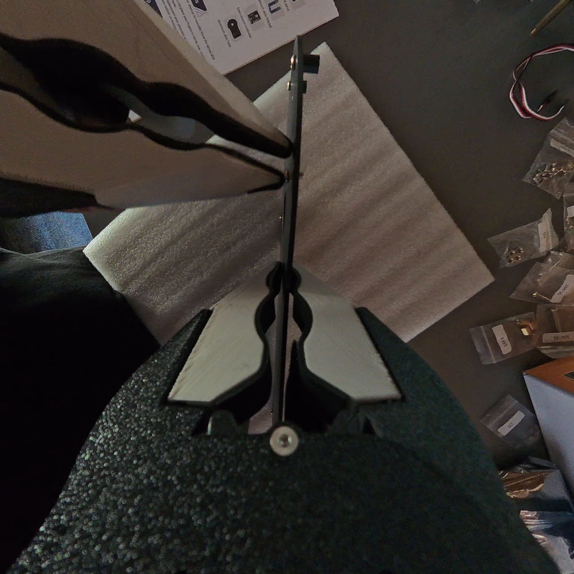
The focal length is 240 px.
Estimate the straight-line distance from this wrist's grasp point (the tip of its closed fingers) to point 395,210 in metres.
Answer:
0.149

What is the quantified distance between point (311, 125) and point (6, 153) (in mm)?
226

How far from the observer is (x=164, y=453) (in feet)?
0.163

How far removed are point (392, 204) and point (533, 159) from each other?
0.139 metres

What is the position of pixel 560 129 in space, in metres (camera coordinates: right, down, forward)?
(0.256, -0.148, 0.226)

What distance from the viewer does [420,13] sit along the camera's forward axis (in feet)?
0.732

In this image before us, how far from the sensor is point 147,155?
7.8 centimetres

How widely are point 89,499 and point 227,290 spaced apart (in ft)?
0.672

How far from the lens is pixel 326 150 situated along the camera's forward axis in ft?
0.768

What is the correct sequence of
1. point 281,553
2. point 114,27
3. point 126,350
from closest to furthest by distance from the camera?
point 281,553 < point 114,27 < point 126,350

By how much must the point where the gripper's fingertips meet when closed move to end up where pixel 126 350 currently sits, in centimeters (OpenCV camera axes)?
(-14.5, 7.3, 6.6)

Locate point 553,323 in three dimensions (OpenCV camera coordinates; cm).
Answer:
(26.8, 3.6, 24.2)

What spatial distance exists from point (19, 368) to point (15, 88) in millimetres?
154

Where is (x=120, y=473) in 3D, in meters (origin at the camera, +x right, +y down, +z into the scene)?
(-0.034, 0.039, 0.050)

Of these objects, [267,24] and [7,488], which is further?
[267,24]

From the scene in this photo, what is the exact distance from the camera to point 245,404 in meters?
0.070

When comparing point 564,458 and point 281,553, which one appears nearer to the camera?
point 281,553

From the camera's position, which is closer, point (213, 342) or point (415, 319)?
point (213, 342)

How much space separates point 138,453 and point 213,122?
98 mm

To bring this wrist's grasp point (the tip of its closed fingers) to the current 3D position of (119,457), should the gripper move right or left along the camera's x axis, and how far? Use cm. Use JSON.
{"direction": "left", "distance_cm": 3.6}

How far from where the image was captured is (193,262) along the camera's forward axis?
0.803 feet

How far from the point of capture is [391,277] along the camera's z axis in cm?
24.3

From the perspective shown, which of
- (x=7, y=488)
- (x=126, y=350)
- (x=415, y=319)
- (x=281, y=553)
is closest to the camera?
(x=281, y=553)

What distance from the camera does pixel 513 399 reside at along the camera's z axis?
0.250m

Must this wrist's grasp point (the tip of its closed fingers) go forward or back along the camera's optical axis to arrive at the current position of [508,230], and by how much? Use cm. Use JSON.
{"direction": "forward", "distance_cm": 8.5}

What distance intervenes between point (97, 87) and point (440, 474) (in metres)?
0.156

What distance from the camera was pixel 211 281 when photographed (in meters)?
0.246
